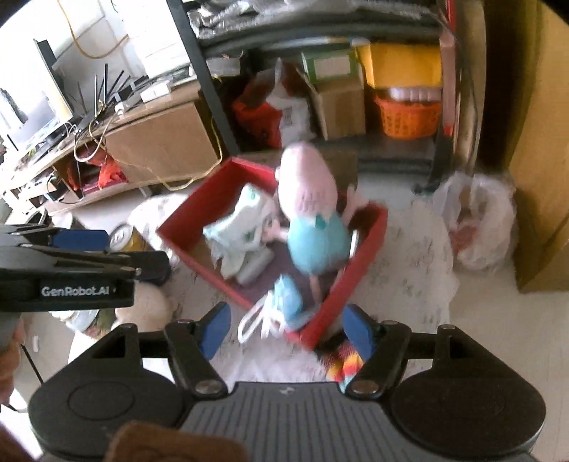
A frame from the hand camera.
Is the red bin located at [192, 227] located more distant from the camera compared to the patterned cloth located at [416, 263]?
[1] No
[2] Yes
[2] Yes

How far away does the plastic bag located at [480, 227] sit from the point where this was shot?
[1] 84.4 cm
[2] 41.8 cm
[2] 41.8 cm

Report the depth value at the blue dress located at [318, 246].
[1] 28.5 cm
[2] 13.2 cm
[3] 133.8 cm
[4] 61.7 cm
[1] 28.5 cm

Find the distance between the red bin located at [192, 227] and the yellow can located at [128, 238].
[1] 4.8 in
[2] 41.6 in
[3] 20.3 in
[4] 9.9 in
[1] 4.8 in

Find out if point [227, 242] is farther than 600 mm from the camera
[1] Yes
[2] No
[2] No

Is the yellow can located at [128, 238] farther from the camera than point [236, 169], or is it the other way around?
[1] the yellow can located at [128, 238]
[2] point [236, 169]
[2] point [236, 169]

